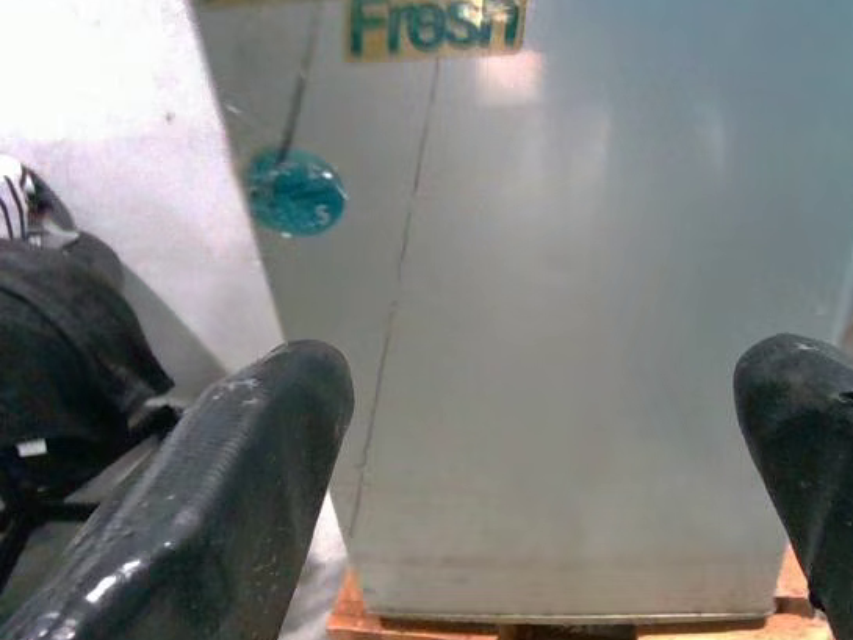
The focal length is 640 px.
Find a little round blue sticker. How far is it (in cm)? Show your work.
Location: (296, 193)
Opposite edges: (297, 151), (297, 237)
Apparent size = 237 - 151 = 86 px
Real size ≈ 6.4 cm
Depth = focal length * real size / apparent size = 640 * 6.4 / 86 = 47.6 cm
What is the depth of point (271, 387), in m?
0.08
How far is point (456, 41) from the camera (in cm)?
39.0
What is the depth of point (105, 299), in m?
0.89
